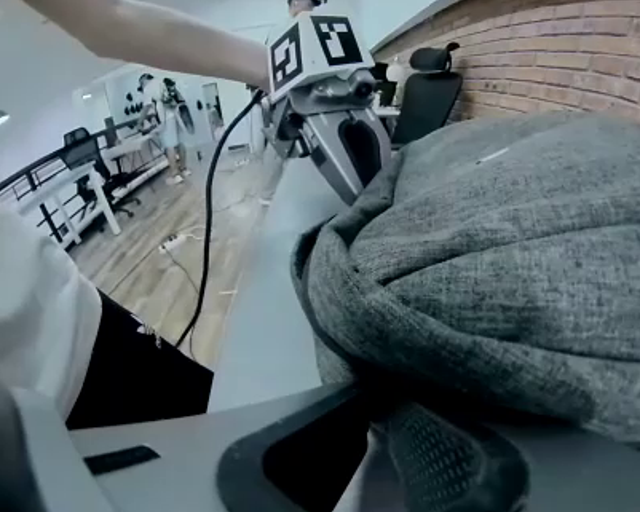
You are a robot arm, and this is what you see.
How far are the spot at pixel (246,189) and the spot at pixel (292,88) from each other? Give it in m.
2.659
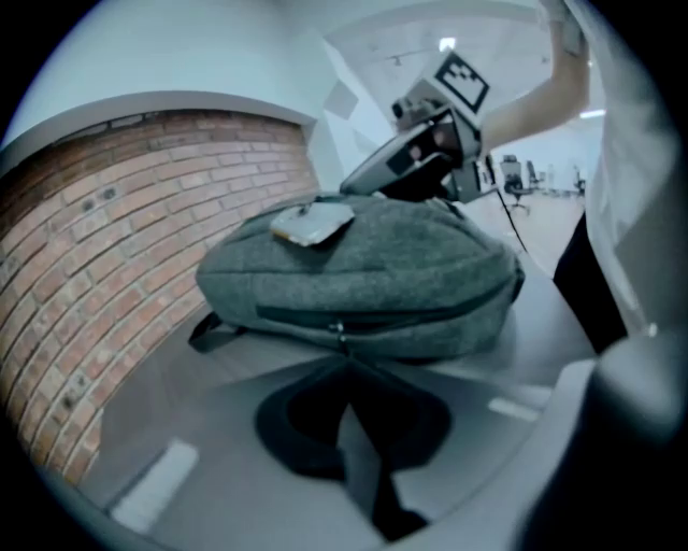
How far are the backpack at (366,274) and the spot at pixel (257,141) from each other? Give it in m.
0.901
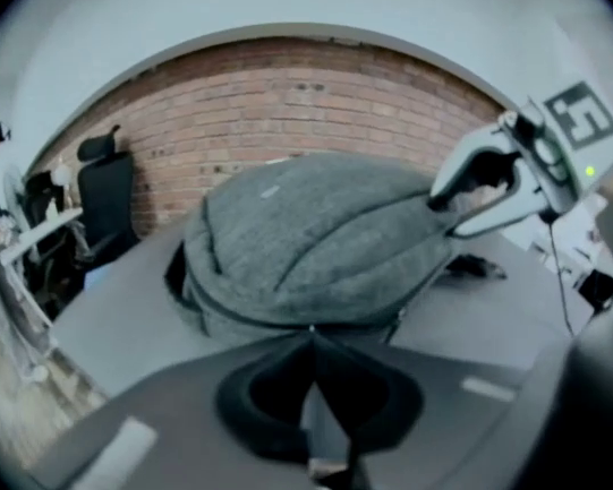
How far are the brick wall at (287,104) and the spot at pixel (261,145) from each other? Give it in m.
0.208
